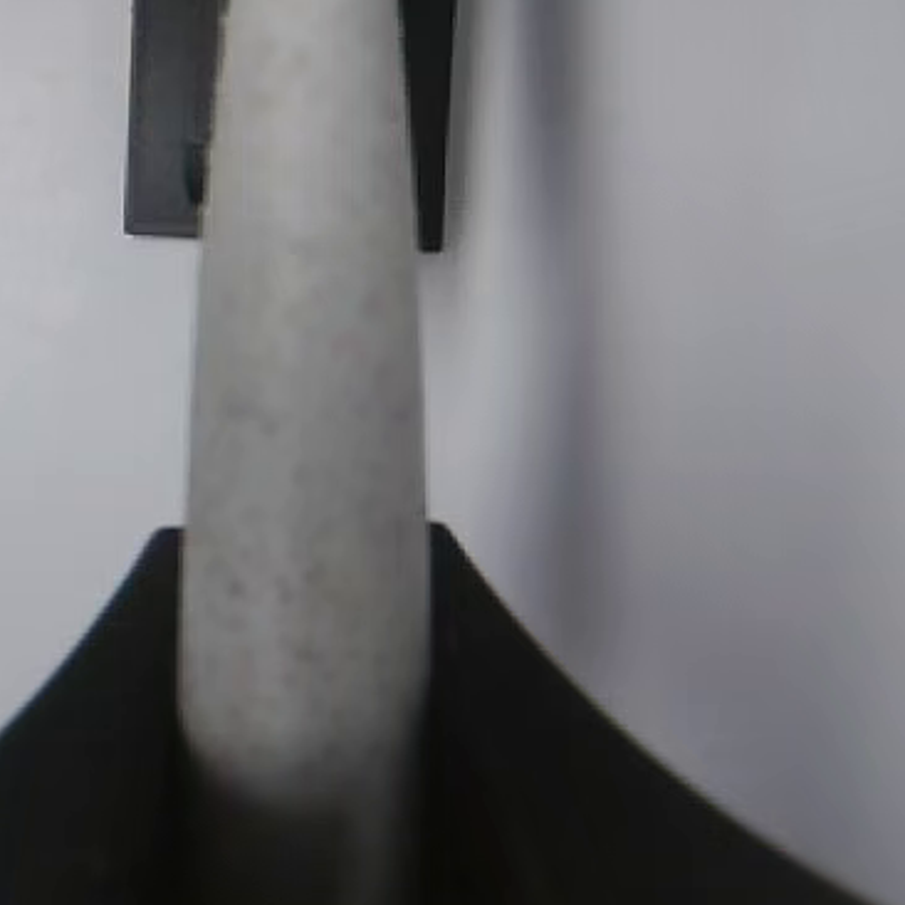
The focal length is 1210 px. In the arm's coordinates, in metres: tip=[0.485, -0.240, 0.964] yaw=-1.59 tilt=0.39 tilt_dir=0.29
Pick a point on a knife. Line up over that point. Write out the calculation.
Knife: pixel (297, 263)
Going straight down, the gripper lands at: (304, 621)
Gap right in the picture ≈ 0.003 m
Gap up in the picture ≈ 0.034 m
Picture right, in the arm's axes = (cos(yaw), sin(yaw)) = (cos(-1.59), sin(-1.59)) = (-0.019, -1.000)
Picture up, in the arm's axes = (-sin(yaw), cos(yaw)) = (1.000, -0.019)
Move = gap right × picture right + gap up × picture up = 0.003 × (-0.019, -1.000) + 0.034 × (1.000, -0.019) = (0.034, -0.004) m
Goal = tip + move = (0.485, -0.240) + (0.034, -0.004) = (0.519, -0.244) m
Length of the move = √(0.034² + (-0.004)²) = 0.034 m
Already lined up (within 0.02 m)? 0.034 ≥ 0.02, so no
